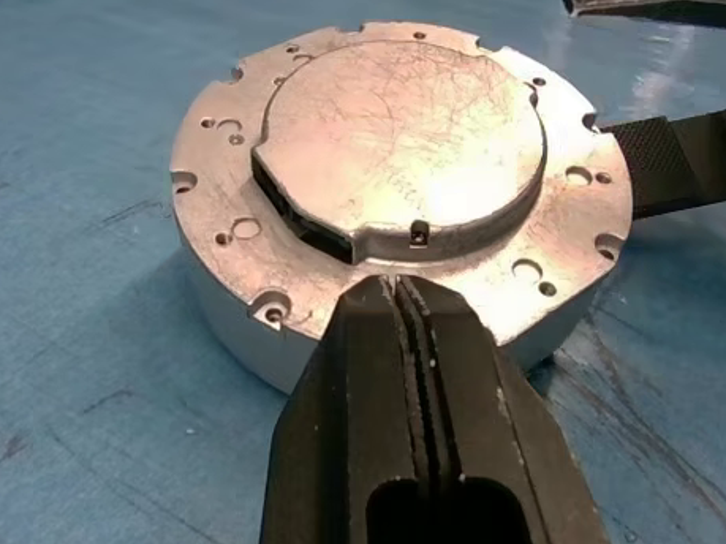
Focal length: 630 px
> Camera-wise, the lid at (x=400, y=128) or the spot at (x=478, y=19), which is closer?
It's the lid at (x=400, y=128).
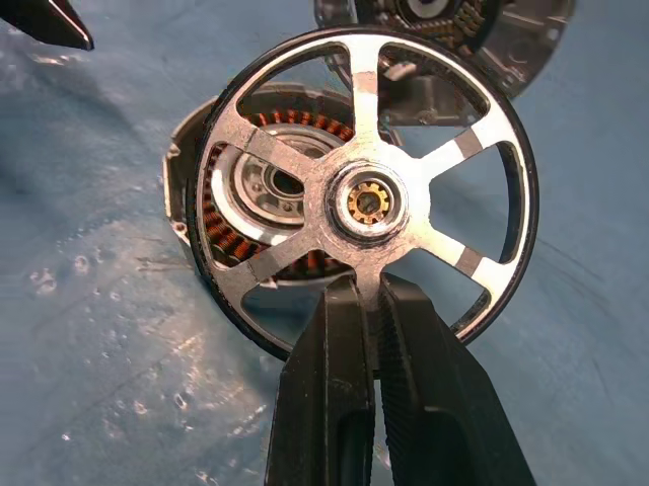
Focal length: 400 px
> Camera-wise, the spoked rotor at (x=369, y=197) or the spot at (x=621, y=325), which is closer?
It's the spoked rotor at (x=369, y=197).
